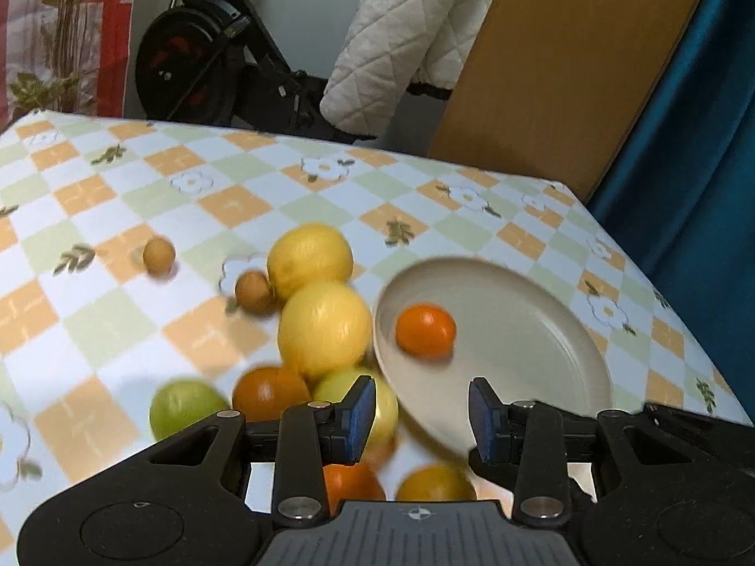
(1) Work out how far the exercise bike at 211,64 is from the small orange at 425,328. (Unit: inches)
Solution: 44.9 in
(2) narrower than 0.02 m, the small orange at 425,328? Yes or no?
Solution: No
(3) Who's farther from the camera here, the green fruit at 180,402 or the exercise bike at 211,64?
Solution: The exercise bike
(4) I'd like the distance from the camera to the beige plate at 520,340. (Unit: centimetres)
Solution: 33.5 cm
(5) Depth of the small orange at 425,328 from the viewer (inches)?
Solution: 10.8 in
